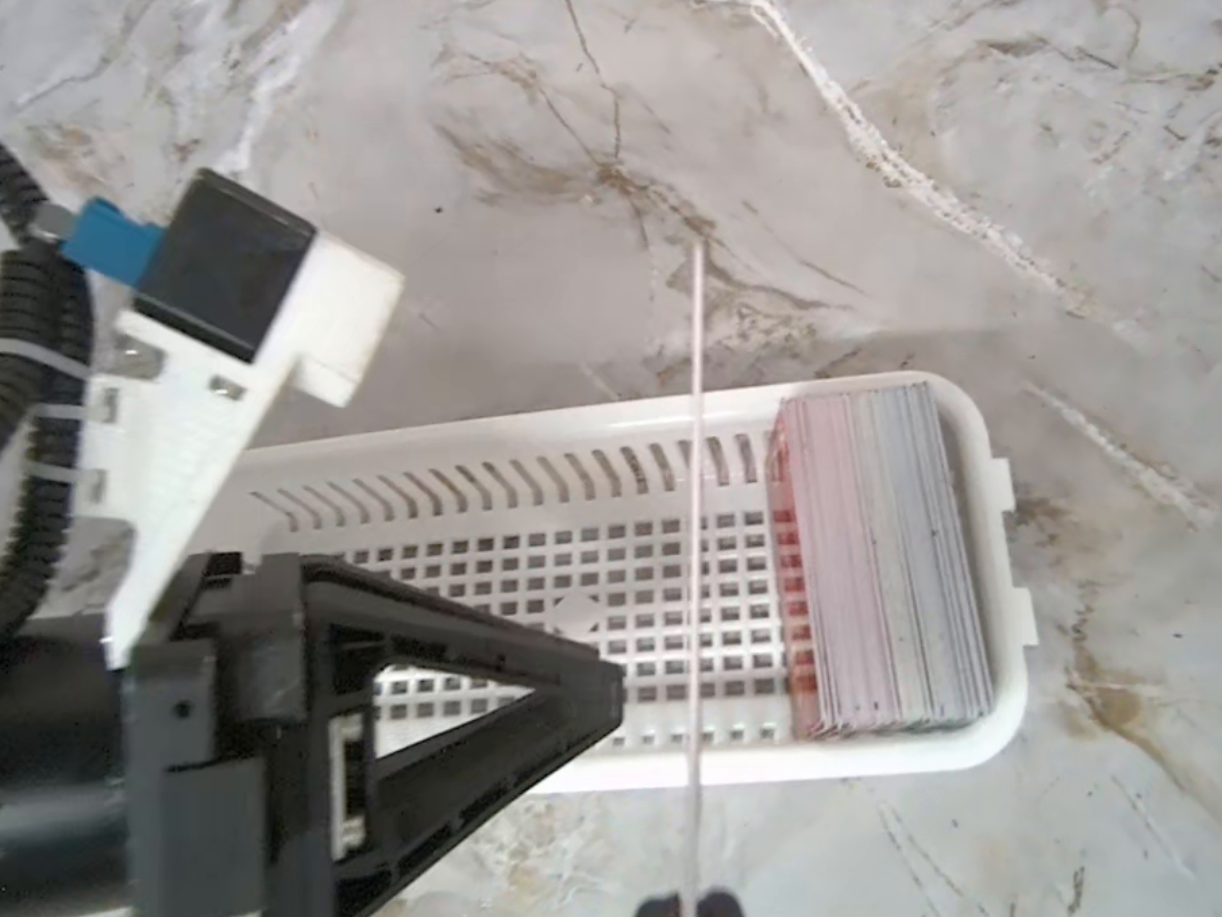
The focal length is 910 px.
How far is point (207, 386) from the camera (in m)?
0.184
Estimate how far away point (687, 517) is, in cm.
31.2
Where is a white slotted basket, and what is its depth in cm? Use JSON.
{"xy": [524, 512], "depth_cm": 32.4}
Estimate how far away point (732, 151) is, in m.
0.362
